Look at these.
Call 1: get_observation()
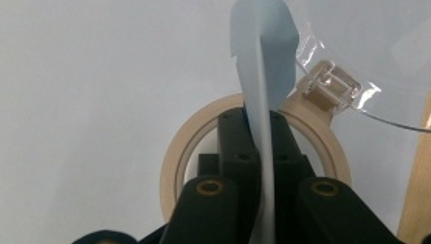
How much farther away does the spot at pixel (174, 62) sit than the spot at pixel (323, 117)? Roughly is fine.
10 cm
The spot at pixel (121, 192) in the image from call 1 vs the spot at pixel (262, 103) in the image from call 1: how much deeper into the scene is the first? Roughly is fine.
13 cm
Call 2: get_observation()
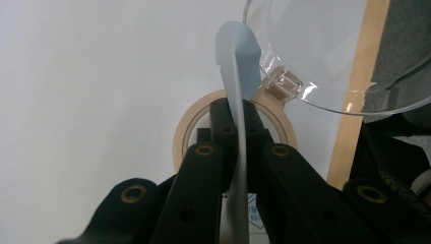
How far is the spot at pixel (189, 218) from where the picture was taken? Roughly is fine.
5 cm
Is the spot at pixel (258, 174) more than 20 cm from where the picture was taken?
no
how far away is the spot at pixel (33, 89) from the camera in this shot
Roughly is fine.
23 cm
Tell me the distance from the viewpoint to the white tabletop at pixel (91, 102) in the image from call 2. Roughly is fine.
23 cm
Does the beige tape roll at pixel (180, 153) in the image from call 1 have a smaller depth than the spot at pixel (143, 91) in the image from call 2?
yes
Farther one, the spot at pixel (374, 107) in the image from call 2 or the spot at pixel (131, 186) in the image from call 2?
the spot at pixel (374, 107) in the image from call 2
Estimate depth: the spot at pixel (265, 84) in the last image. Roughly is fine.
14 cm
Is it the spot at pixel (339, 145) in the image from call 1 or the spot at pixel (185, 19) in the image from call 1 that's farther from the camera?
the spot at pixel (185, 19) in the image from call 1
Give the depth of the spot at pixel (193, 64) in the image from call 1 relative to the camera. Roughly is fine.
24 cm
